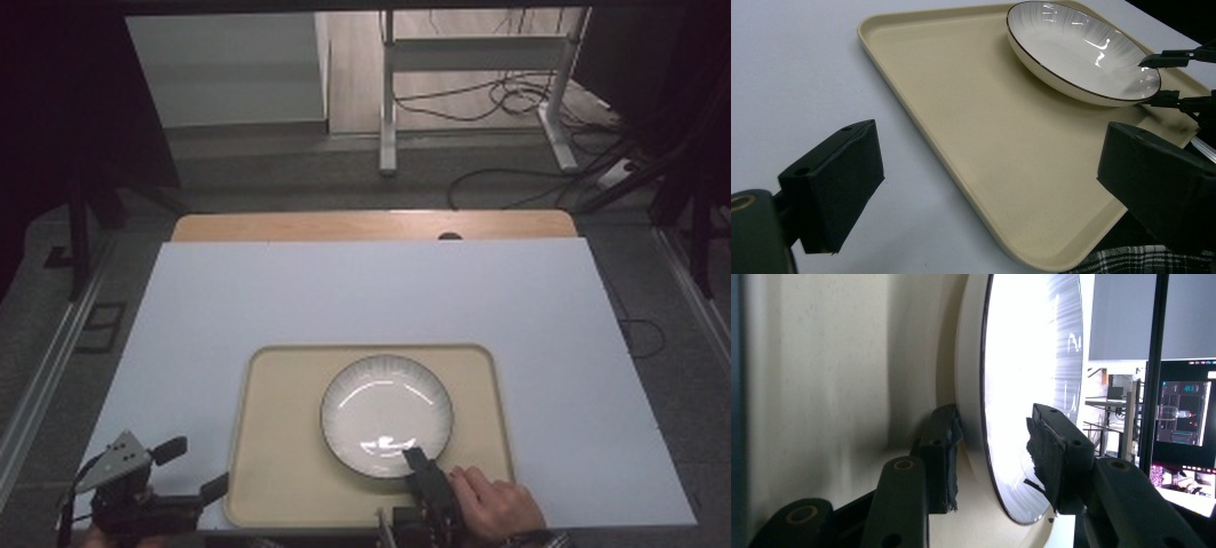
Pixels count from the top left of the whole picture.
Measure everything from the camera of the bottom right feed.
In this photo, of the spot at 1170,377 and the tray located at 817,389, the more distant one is the spot at 1170,377.
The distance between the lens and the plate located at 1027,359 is 19 cm.
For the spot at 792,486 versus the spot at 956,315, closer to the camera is the spot at 792,486.
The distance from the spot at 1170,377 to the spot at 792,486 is 222 cm.
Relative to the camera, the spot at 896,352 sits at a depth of 9 cm.
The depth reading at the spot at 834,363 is 7 cm.
